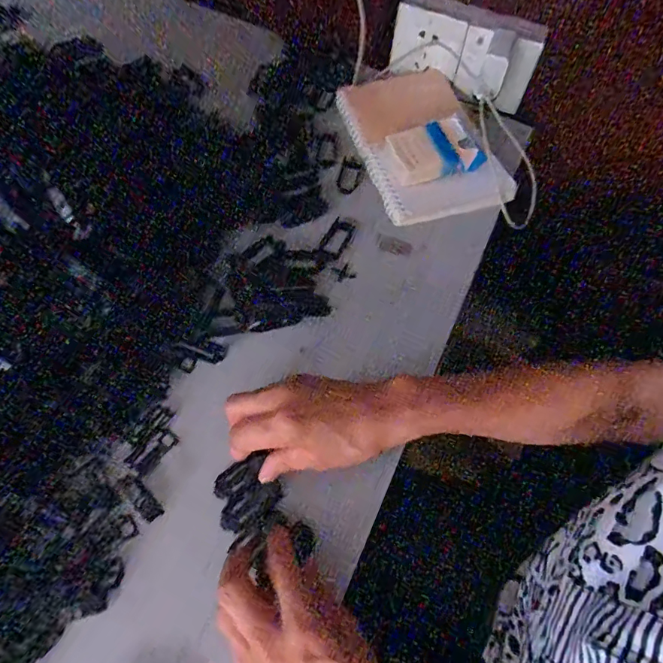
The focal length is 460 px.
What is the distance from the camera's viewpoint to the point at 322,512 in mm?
351

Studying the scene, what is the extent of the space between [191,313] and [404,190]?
0.835ft

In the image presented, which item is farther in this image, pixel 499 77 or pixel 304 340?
pixel 499 77

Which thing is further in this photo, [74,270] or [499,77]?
[499,77]

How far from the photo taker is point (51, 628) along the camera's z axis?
0.309 meters

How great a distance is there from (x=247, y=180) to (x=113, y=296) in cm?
17.6

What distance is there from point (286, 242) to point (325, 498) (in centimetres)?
24.4

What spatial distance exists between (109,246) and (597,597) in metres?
0.412

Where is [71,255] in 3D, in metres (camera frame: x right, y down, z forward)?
(-0.210, -0.061, 0.368)

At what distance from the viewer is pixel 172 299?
15.77 inches

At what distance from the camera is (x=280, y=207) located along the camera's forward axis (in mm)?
464

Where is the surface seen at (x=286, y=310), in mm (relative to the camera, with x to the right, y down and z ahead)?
(-43, -20, 428)

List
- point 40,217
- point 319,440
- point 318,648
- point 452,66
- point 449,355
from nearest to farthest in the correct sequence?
point 318,648 → point 319,440 → point 40,217 → point 449,355 → point 452,66

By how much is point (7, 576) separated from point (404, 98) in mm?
623

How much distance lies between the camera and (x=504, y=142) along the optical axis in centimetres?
51.0

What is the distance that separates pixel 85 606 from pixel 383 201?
0.439 m

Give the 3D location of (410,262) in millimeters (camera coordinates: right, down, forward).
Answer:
(81, -71, 469)

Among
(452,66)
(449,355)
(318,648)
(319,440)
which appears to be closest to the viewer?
(318,648)

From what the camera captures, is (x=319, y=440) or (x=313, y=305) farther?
(x=313, y=305)

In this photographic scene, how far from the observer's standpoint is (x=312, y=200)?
18.86 inches

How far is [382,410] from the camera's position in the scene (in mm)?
346

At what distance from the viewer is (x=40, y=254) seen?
356 millimetres

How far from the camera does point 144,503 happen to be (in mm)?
353
